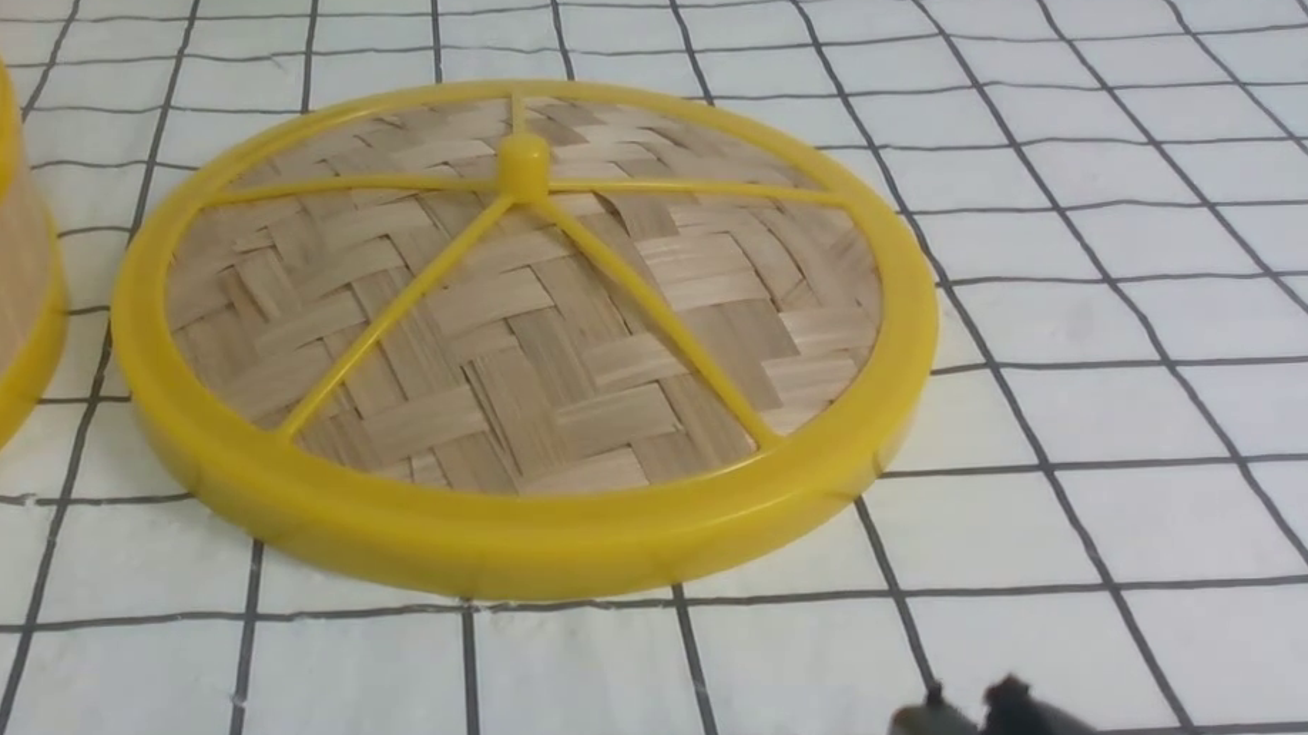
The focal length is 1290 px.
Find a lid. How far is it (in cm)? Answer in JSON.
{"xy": [641, 331], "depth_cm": 31.2}
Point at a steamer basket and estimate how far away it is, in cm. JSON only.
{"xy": [527, 309], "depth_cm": 31.3}
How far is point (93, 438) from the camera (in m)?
0.332
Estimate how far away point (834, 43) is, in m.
0.484
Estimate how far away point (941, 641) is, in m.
0.276
